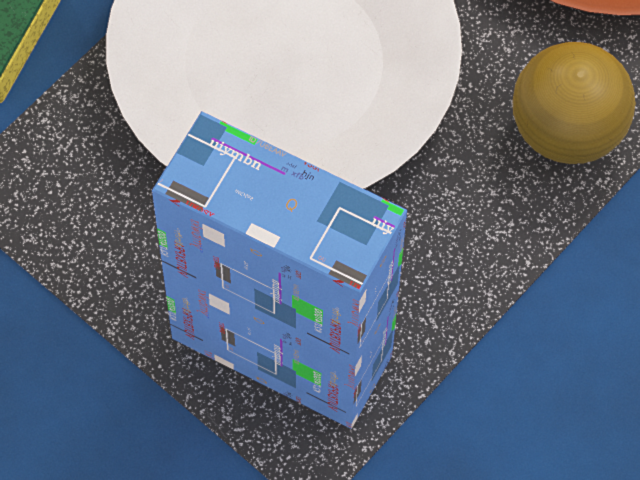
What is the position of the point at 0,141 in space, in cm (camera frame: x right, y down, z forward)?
(-15.1, -4.7, 110.5)

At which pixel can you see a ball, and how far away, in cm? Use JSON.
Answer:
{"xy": [573, 102], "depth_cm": 105.6}

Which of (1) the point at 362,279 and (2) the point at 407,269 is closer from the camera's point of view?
(1) the point at 362,279

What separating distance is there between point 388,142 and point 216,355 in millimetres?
131

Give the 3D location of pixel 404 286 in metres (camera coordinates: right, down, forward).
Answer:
(0.039, 0.021, 1.077)

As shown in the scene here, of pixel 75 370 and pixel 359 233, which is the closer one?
pixel 359 233

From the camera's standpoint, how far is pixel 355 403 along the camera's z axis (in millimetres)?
1024

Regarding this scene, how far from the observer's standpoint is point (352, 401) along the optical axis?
3.331ft

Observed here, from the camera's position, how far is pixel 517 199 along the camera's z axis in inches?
43.13

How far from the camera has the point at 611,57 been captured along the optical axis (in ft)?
3.52

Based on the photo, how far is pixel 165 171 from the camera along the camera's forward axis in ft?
3.02

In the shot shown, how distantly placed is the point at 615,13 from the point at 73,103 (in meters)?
0.26

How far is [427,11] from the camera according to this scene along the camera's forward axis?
1117 mm

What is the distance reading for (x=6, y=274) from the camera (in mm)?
1080

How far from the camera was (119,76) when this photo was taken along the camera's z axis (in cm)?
109.7

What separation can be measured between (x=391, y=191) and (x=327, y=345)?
0.480 feet

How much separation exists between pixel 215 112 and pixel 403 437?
0.599 feet

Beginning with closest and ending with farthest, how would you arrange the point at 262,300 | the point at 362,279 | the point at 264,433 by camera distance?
the point at 362,279 → the point at 262,300 → the point at 264,433
